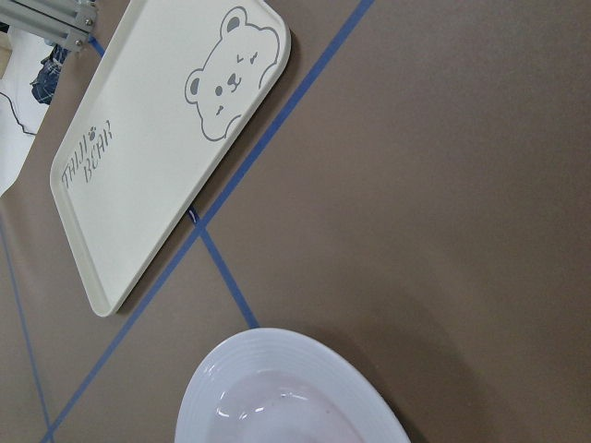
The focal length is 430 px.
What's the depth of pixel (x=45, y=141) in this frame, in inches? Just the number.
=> 25.5
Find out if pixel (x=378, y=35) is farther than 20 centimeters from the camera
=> yep
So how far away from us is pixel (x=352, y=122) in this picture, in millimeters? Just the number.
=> 308
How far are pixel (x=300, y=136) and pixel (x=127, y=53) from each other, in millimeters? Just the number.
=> 304
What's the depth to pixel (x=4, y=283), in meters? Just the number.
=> 0.705
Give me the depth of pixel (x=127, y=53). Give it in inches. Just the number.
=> 20.3
